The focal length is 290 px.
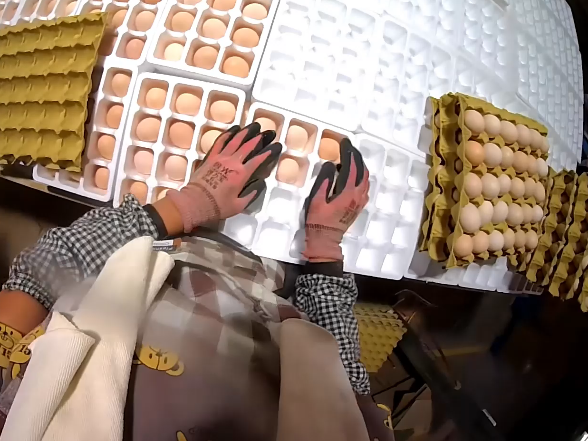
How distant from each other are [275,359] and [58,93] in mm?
488

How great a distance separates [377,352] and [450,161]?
105.6cm

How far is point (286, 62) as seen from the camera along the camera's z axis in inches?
18.45

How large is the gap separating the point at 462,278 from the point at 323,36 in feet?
1.978

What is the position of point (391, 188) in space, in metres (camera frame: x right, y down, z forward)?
(0.195, -0.061, 0.553)

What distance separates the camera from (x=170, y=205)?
34.8cm

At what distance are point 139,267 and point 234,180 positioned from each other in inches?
8.56

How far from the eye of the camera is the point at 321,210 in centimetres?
39.4

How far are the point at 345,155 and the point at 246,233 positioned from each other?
230 mm

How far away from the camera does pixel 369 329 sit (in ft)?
3.832

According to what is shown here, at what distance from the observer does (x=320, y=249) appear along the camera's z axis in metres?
0.406

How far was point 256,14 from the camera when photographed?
1.330ft

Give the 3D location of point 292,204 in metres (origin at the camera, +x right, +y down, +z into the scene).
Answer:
(-0.003, -0.028, 0.516)

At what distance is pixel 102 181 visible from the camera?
433mm

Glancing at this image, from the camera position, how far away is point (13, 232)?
3.238ft

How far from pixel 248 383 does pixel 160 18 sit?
51.4 centimetres

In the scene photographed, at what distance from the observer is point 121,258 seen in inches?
7.50

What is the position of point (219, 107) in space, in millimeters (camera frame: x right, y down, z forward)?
(-118, -184, 438)
